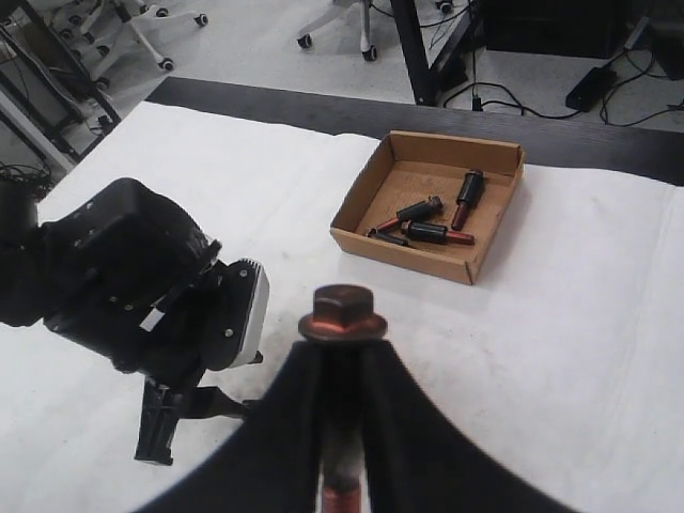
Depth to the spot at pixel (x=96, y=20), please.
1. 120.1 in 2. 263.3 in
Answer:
1. 120.1 in
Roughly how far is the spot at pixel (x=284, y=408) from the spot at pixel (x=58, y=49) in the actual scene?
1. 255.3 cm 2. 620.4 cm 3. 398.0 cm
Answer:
1. 255.3 cm
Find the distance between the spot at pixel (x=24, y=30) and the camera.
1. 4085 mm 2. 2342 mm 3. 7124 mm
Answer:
2. 2342 mm
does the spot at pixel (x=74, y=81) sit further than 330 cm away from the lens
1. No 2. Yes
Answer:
1. No
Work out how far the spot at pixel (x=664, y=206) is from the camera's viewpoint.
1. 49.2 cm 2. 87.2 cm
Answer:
1. 49.2 cm
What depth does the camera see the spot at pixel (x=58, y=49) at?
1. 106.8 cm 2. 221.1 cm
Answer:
2. 221.1 cm
